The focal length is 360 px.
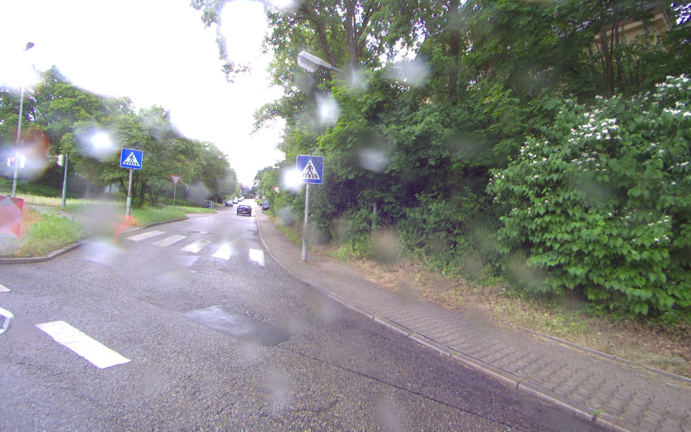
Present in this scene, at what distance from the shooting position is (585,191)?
5.56m

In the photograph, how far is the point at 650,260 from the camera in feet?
16.1

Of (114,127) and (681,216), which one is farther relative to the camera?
(114,127)

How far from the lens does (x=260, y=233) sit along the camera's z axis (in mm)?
20757

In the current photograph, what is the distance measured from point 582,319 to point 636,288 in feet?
2.94

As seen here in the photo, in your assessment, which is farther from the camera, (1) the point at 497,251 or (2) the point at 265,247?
(2) the point at 265,247

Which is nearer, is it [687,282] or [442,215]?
[687,282]

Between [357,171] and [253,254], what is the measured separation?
4552 millimetres

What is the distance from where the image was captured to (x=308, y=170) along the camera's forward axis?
11.0 m

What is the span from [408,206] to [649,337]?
7390 mm

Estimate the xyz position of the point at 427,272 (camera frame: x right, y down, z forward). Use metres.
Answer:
(1.98, 1.13, 8.83)

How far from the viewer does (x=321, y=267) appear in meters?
10.2

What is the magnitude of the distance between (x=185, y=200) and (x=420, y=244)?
63.5m

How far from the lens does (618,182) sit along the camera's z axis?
17.2 feet

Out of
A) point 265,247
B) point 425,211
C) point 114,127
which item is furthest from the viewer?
point 114,127

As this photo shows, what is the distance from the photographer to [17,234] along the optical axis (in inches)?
270

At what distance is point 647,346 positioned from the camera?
4.94 m

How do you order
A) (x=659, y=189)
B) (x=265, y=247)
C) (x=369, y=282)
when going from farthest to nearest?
(x=265, y=247) → (x=369, y=282) → (x=659, y=189)

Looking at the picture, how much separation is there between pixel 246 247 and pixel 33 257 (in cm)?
709

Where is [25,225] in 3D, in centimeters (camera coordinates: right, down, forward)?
(-743, 0, 819)

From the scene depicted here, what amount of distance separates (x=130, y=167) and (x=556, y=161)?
1692 centimetres

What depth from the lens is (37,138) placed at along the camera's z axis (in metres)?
36.0

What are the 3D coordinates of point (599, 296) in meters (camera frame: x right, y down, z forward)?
(4.07, 1.11, 5.73)
